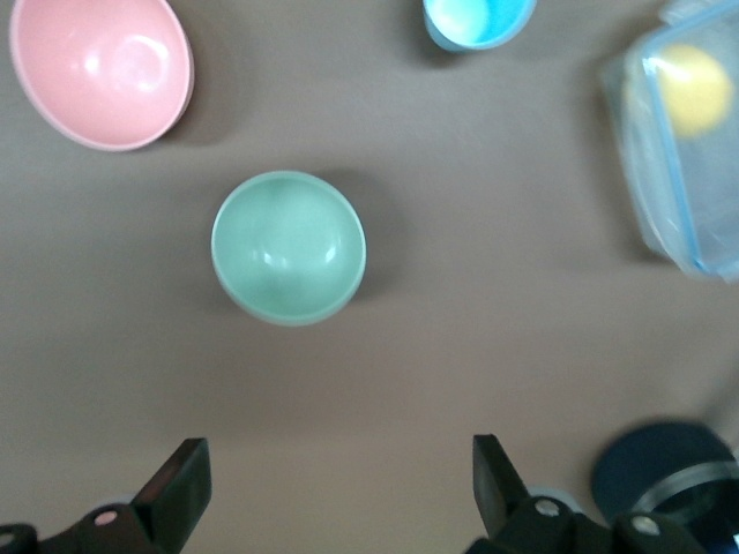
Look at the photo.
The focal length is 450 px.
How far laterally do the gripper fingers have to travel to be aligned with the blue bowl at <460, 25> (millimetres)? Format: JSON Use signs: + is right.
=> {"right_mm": 87}
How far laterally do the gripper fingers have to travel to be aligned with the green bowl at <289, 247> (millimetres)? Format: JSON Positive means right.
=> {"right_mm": -67}
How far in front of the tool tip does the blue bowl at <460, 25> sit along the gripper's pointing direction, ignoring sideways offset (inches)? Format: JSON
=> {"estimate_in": 9.4}
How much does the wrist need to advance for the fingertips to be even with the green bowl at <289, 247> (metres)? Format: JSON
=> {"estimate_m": 0.280}
